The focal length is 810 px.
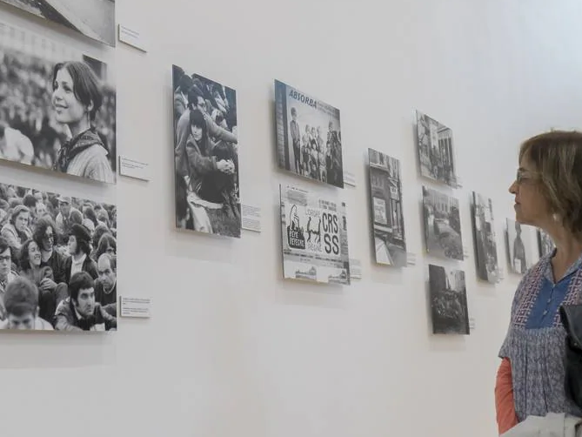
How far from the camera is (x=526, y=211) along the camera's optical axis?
2331 mm

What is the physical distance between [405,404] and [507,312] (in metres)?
1.70

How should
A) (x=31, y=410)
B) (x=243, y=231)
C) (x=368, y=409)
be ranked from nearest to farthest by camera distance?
(x=31, y=410), (x=243, y=231), (x=368, y=409)

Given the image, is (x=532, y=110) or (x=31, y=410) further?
(x=532, y=110)

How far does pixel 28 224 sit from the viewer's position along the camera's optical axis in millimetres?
2003

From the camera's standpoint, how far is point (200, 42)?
2803 mm

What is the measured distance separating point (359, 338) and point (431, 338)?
80 centimetres

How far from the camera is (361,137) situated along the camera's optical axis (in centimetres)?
380

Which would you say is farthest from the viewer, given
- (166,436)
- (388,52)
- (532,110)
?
(532,110)

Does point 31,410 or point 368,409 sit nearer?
point 31,410

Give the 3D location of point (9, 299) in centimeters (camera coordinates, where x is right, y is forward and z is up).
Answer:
(-69, 193, -20)

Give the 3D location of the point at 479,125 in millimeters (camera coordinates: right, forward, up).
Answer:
(1183, 5262, 587)

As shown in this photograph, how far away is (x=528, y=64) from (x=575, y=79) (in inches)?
75.6

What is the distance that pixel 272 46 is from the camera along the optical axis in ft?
10.6

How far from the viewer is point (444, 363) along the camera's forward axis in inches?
170

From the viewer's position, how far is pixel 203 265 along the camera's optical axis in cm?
264

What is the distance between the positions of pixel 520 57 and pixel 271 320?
13.4 feet

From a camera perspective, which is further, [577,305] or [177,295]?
[177,295]

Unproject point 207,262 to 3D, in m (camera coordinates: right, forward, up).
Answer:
(-0.28, 2.67, -0.14)

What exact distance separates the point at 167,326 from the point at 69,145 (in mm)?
649

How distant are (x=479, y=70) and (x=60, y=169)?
386cm

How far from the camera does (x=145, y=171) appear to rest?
2439 mm

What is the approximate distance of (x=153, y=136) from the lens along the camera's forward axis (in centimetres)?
251
